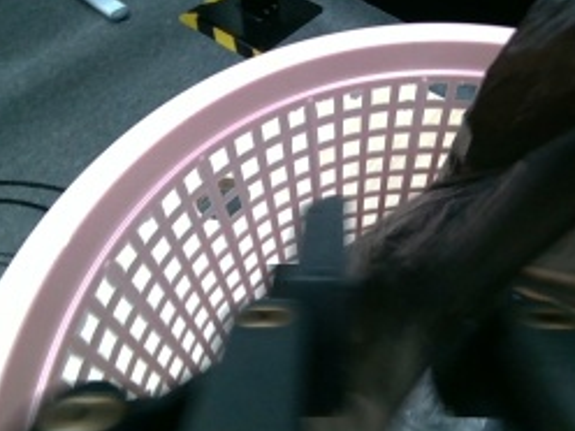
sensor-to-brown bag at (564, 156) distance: 6.3 centimetres
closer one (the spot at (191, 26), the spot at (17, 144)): the spot at (17, 144)
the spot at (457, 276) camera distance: 7.9 centimetres
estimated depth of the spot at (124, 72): 158.2 centimetres
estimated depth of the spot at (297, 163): 21.0 centimetres
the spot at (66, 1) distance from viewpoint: 181.2 centimetres
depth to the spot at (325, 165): 21.7 centimetres
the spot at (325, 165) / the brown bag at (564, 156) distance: 15.6 centimetres
